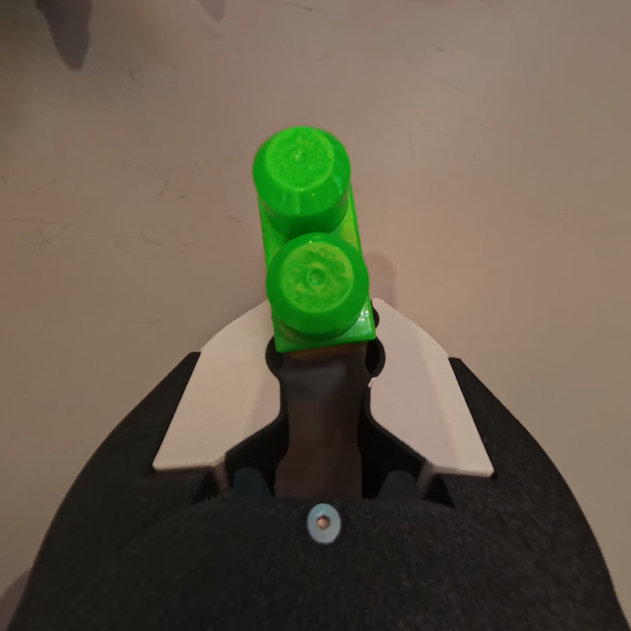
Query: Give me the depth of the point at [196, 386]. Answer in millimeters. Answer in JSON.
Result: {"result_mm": 81}
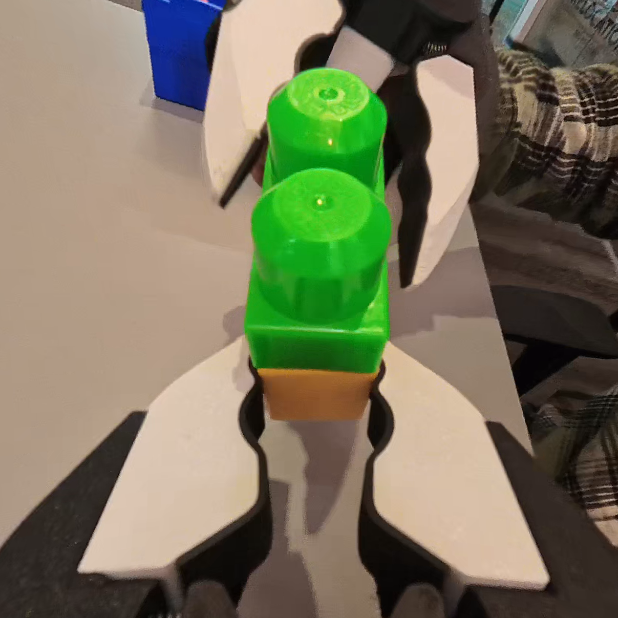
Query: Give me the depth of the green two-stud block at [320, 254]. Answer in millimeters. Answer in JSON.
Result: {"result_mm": 76}
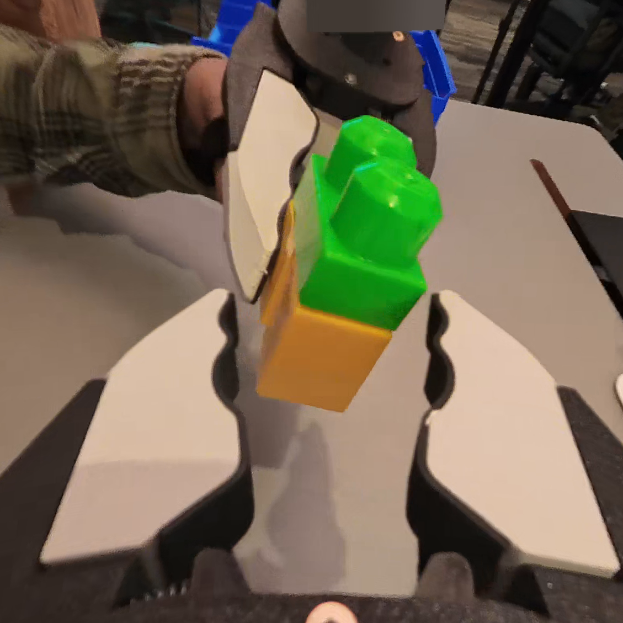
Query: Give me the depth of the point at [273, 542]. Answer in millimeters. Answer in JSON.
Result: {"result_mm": 258}
